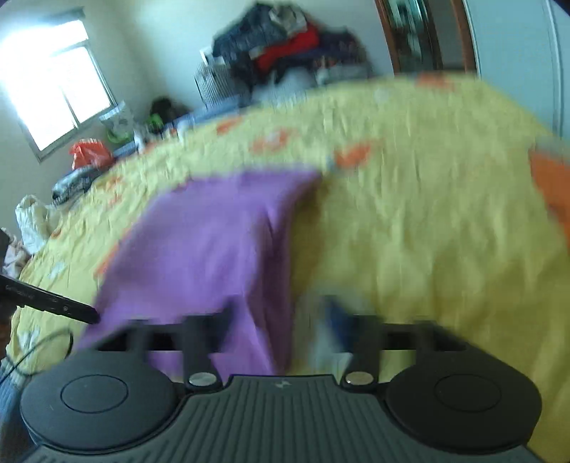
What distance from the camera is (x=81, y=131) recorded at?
1876 millimetres

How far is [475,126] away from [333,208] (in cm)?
26.0

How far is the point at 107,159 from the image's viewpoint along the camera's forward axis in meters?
1.388

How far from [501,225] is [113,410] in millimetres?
249

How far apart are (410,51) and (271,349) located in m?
4.207

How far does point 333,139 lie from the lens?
0.386 meters

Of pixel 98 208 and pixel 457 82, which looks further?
pixel 98 208

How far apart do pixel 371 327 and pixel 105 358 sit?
0.267 ft

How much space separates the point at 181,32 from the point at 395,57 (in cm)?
215.1

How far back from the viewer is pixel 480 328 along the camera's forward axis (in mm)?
121

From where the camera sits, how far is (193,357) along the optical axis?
65 mm

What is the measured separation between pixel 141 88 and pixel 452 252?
3424 millimetres

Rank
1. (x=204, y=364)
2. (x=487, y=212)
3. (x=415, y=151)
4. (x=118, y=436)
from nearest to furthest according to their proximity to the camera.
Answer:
(x=118, y=436)
(x=204, y=364)
(x=487, y=212)
(x=415, y=151)

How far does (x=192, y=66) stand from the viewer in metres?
2.308

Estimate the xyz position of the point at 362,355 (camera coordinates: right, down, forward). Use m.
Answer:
(0.022, 0.032, 0.066)

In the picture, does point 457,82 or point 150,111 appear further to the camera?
point 150,111

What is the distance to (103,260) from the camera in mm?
377

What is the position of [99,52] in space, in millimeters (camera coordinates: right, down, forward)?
(-2019, -2055, 1841)

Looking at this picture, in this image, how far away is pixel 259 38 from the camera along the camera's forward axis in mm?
1562

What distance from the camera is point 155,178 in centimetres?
58.0

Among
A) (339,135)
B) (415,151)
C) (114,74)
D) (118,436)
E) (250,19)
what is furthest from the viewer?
(114,74)

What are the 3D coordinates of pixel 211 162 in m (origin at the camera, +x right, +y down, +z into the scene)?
(-0.145, -0.154, 0.509)

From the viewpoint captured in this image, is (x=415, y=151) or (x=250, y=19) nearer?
(x=415, y=151)
